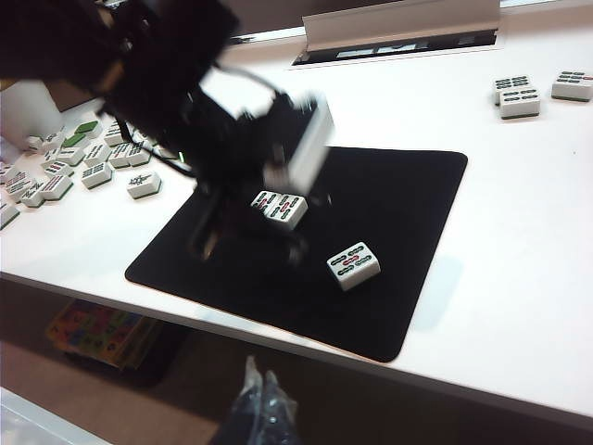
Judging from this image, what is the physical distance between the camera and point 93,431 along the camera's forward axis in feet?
4.146

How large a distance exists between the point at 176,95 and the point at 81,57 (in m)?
0.064

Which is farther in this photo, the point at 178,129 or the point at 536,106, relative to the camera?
the point at 536,106

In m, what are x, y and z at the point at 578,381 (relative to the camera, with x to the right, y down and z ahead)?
(0.204, 0.118, 0.310)

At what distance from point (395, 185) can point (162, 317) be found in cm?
31.7

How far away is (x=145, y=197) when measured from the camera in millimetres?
660

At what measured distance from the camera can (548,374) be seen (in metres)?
0.319

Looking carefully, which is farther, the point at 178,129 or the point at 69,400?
the point at 69,400

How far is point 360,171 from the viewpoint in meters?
0.548

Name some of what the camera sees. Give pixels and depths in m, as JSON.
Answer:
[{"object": "worktop", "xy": [519, 233], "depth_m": 0.415}]

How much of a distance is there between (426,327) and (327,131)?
0.197 metres

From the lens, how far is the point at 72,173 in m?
0.784

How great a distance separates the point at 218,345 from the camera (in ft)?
4.454

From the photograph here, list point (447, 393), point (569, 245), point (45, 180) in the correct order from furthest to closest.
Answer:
point (45, 180) > point (569, 245) > point (447, 393)

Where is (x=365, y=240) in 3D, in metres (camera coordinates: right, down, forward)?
(0.070, 0.021, 0.462)

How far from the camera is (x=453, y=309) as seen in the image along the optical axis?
37.9cm

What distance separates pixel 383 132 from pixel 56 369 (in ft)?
4.761

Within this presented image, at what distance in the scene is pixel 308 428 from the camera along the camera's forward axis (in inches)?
43.47
